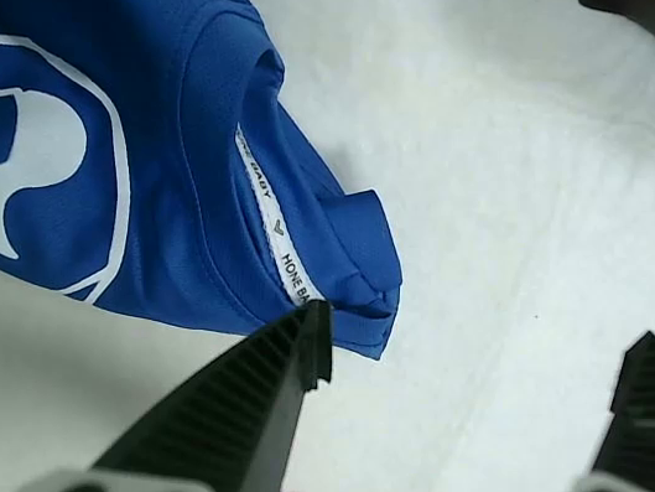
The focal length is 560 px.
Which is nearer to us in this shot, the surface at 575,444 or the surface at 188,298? The surface at 188,298
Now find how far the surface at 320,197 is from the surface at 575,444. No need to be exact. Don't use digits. One hundred sixty-four millimetres
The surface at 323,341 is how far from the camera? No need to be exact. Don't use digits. One hundred twenty-eight millimetres
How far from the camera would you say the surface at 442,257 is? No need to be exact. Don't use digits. Two hundred twenty-five millimetres
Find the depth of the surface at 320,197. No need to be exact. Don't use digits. Two hundred five millimetres
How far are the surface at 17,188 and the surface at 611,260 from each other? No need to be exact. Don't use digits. Two hundred thirty-one millimetres
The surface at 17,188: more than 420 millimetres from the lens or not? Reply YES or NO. NO
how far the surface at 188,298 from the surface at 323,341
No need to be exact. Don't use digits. Ninety-three millimetres
